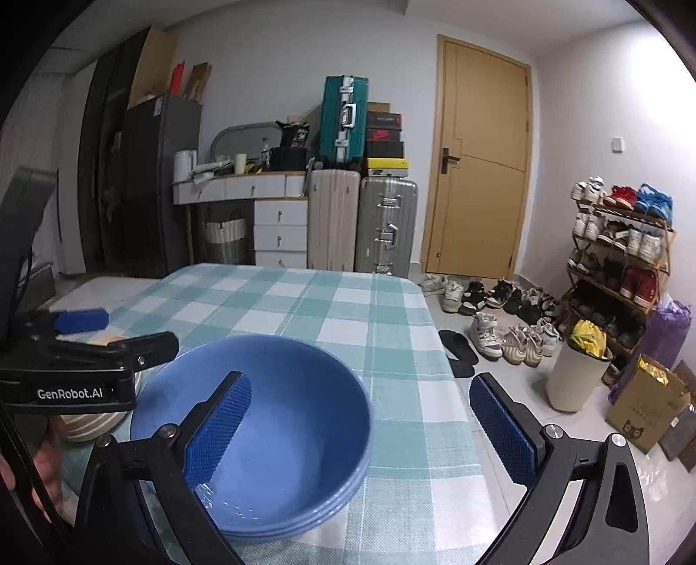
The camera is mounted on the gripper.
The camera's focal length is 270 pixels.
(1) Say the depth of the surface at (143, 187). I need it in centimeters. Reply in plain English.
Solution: The camera sees the surface at (143, 187) at a depth of 132.0 centimeters.
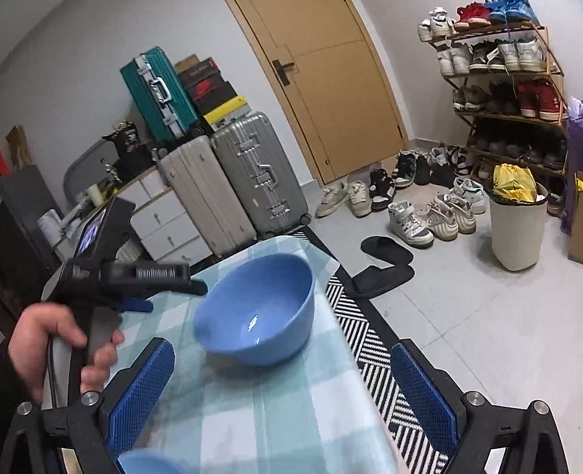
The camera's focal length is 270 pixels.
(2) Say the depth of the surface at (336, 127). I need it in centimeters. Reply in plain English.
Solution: The camera sees the surface at (336, 127) at a depth of 199.5 centimeters.
